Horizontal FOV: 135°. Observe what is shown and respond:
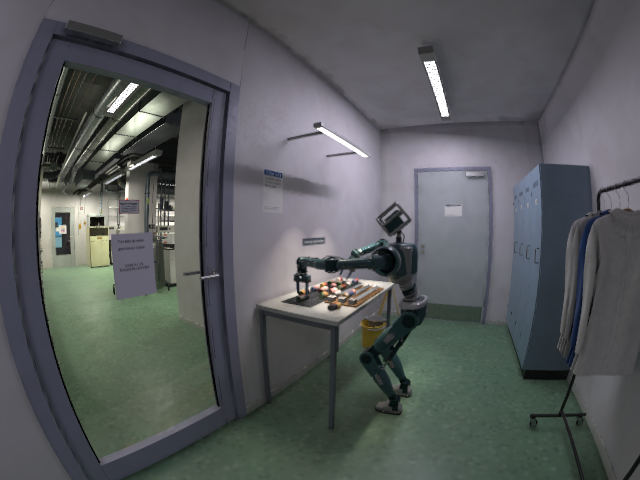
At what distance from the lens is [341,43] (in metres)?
1.794

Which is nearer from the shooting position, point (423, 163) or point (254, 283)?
point (254, 283)

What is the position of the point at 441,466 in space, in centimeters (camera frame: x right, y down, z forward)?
(67.5, 125.8, 103.3)

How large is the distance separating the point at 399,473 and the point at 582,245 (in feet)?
4.884

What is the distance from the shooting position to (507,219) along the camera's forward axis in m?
2.983

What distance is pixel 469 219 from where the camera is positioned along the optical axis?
3.242 meters

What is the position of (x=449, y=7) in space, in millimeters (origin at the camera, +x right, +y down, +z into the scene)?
(865, -1553, 1197)

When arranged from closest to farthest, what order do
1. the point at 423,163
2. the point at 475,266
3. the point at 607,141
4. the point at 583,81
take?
the point at 607,141
the point at 583,81
the point at 475,266
the point at 423,163

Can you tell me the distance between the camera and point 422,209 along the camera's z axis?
357.3 cm

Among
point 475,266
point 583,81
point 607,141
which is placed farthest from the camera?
point 475,266

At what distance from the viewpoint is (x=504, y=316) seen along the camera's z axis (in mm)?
3014

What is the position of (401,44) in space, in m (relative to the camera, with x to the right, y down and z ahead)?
(0.659, -1.580, 1.736)

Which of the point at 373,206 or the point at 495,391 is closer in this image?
the point at 495,391

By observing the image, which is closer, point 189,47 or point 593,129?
point 189,47

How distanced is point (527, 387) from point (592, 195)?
1672mm

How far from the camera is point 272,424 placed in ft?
4.950

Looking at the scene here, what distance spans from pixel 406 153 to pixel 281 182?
246.5cm

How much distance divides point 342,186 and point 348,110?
37.22 inches

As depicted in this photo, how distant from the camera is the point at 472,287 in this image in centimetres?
324.3

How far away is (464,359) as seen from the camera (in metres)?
2.286

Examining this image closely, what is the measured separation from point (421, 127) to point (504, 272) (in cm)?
233.0

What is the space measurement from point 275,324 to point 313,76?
2171 millimetres

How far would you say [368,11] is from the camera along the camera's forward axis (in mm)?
1381
